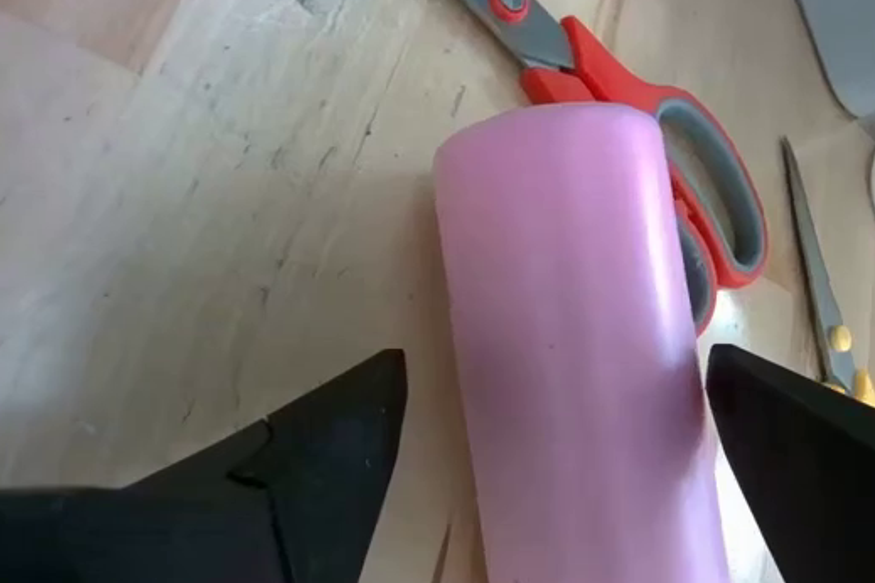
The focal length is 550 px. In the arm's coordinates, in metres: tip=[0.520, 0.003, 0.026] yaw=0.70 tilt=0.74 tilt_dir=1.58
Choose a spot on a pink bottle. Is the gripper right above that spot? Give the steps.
Pink bottle: pixel (580, 322)
Going straight down, the gripper lands at: (570, 379)
Gap right in the picture ≈ -0.009 m
Gap up in the picture ≈ 0.009 m
Picture right, in the arm's axes = (cos(yaw), sin(yaw)) = (cos(0.70), sin(0.70)) = (0.765, 0.644)
Picture up, in the arm's axes = (-sin(yaw), cos(yaw)) = (-0.644, 0.765)
Move = gap right × picture right + gap up × picture up = -0.009 × (0.765, 0.644) + 0.009 × (-0.644, 0.765) = (-0.013, 0.001) m
New position = tip + move = (0.520, 0.003) + (-0.013, 0.001) = (0.507, 0.004) m
Length of the move = √((-0.013)² + 0.001²) = 0.013 m
Lined up (within 0.02 m)? 0.013 < 0.02, so yes
